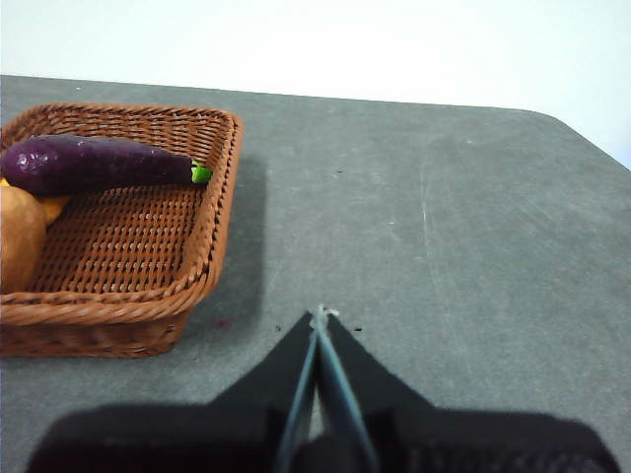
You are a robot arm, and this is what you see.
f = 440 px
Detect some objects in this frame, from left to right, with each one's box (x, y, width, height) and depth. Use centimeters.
1. brown wicker basket: [0, 102, 243, 256]; 30.4 cm
2. purple eggplant: [0, 134, 212, 62]; 28.5 cm

